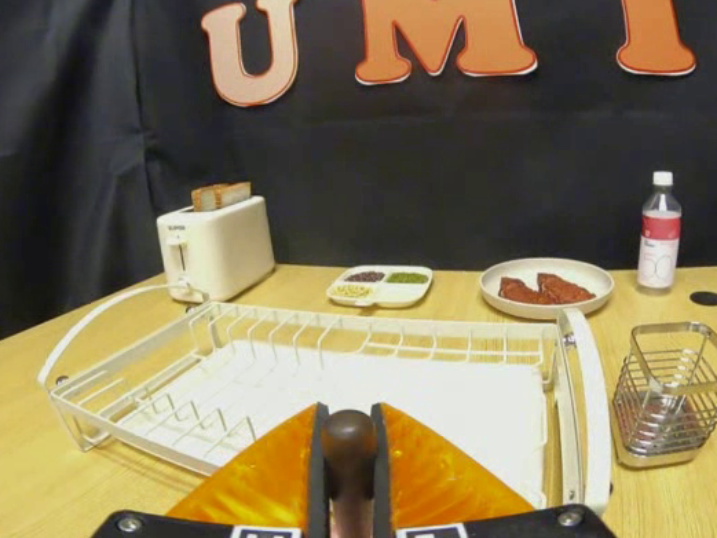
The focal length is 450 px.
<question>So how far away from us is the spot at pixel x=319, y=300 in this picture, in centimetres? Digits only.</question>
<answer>67.0</answer>
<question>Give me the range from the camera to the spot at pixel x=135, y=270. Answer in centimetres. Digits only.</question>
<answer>101.0</answer>
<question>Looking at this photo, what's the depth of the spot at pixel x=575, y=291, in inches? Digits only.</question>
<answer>22.4</answer>
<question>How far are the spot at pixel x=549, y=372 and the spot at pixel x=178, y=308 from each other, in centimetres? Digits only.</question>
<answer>52.5</answer>
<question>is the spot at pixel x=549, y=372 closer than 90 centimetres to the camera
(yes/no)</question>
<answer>yes</answer>
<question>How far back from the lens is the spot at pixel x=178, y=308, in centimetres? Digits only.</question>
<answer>65.1</answer>
